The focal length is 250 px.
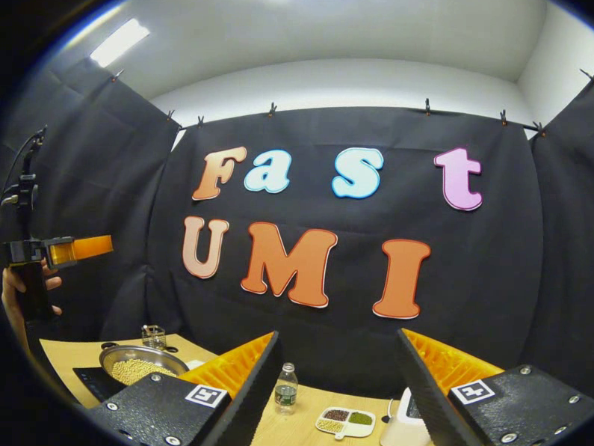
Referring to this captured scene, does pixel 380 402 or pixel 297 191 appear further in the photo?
pixel 297 191

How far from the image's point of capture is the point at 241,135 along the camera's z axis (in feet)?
3.878

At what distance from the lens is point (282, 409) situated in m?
0.482

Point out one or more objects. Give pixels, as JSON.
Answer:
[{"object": "pot", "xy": [142, 364]}]

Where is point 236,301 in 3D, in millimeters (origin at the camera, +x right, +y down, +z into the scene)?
(-249, 348, 889)

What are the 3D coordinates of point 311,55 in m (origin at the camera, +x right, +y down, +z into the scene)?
(0.054, -2.267, 2.219)

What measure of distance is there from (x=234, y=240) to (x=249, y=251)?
90 millimetres

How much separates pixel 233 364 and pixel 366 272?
69.3 cm

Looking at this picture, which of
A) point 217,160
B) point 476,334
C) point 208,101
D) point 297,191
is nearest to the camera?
point 476,334

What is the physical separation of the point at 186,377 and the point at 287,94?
2574 mm

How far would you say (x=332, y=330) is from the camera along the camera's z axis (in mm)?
735

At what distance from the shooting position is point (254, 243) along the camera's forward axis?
90.0 cm

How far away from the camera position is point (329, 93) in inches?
77.90

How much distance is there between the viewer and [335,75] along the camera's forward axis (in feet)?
6.697

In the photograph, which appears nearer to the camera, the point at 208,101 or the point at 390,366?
the point at 390,366

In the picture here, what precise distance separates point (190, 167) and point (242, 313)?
0.894 meters

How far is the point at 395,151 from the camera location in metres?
0.835

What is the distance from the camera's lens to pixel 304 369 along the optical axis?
0.740 m
